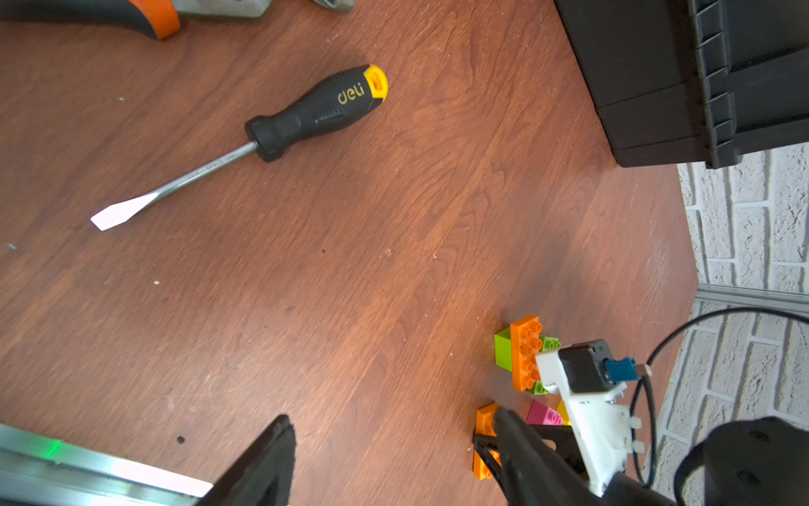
Please report the left/right offset of the black-and-yellow screwdriver at (306, 114) from the gripper.
[A] 0.051 m left
[B] 0.051 m right
[A]
Give me the fingertip distance to the orange-handled wrench at (153, 18).
[A] 0.186 m
[B] 0.371 m
[C] 0.740 m
[A]
How far is it, along the gripper's heading, from the fingertips to the black-and-yellow screwdriver at (306, 114)?
[A] 0.073 m
[B] 0.110 m
[C] 0.254 m
[D] 0.168 m
[B]
Is the black-and-yellow screwdriver at (306, 114) higher or lower than the gripper's aim point in the wrist camera, and by what distance?
[A] 0.084 m up
[B] 0.084 m down
[A]
